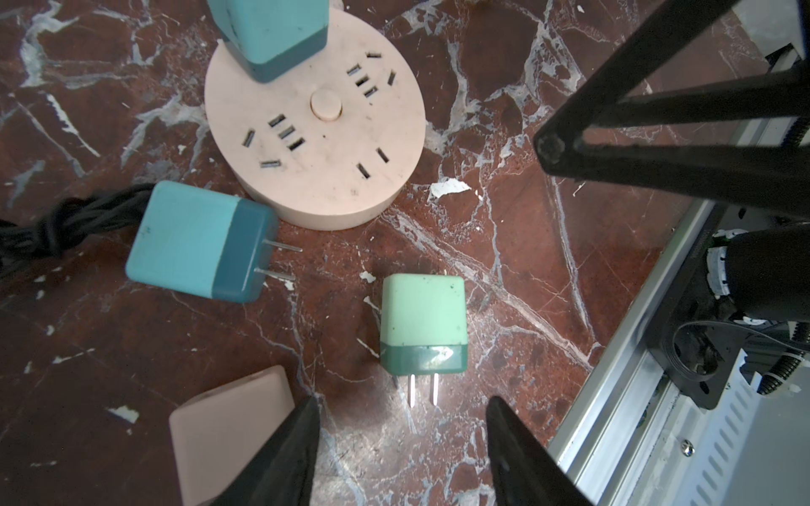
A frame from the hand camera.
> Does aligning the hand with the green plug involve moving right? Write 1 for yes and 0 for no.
1
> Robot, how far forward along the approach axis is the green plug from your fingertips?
Around 4 cm
